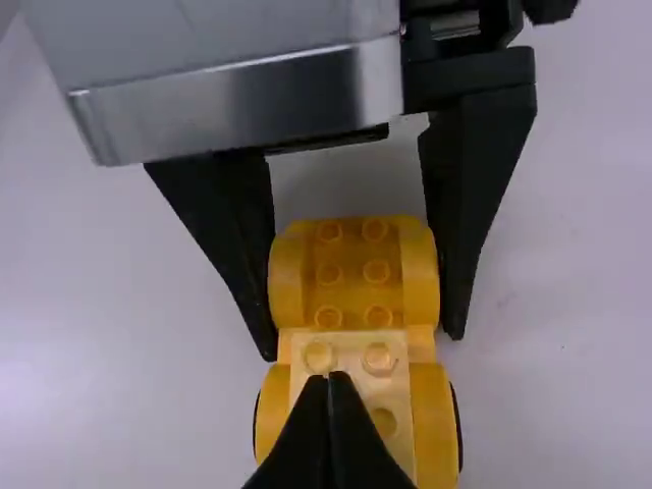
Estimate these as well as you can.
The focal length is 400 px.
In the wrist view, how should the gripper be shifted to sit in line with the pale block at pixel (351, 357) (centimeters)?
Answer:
right 0.6, up 0.0
